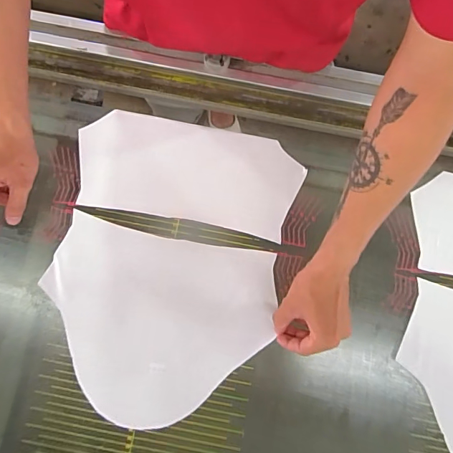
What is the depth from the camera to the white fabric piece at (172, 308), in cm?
54.3
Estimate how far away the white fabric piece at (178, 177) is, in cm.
60.2
